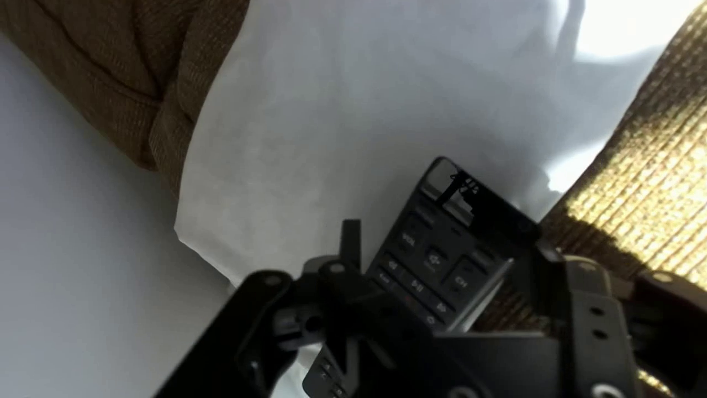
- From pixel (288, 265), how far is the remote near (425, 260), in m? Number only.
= 0.088
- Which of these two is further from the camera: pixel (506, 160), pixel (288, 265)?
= pixel (288, 265)
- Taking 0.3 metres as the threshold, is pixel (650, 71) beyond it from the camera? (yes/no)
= No.
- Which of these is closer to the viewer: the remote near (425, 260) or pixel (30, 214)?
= remote near (425, 260)
